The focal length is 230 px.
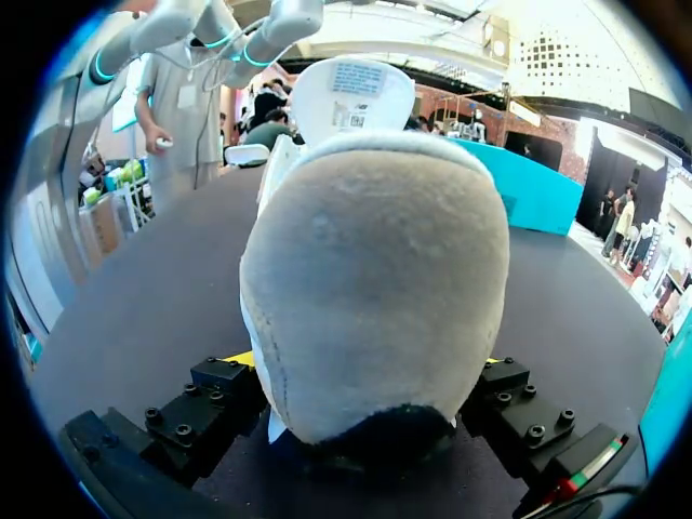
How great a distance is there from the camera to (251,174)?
1.861 feet

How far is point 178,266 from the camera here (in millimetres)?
193

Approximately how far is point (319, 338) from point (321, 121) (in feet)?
0.428

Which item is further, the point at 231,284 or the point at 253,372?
the point at 231,284

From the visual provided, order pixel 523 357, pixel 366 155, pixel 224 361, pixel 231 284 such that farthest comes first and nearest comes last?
pixel 231 284
pixel 523 357
pixel 224 361
pixel 366 155

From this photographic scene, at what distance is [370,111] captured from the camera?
0.403 ft

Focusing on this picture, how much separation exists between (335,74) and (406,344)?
14.6 cm

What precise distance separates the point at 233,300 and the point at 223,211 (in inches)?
9.32

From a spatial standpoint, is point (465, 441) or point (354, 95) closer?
point (465, 441)

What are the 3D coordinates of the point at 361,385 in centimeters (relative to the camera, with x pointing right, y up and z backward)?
(0.0, -2.7, -4.7)

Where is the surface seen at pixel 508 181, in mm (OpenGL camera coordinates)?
(260, 150, -320)

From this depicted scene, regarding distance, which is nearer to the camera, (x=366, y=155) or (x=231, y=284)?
(x=366, y=155)

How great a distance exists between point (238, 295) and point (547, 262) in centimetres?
40.8

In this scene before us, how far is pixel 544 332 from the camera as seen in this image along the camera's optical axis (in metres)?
0.153

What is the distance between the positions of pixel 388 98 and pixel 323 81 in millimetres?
43

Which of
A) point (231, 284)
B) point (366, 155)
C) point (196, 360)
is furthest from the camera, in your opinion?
point (231, 284)

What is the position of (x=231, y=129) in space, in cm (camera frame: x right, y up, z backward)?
(-242.2, 257.1, -320.5)

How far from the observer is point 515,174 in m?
0.312

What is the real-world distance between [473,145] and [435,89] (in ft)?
22.204

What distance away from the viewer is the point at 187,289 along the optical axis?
167mm

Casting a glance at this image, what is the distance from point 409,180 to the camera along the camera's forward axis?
45 millimetres

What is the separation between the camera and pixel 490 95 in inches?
166.08

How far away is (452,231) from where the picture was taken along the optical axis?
0.150 ft
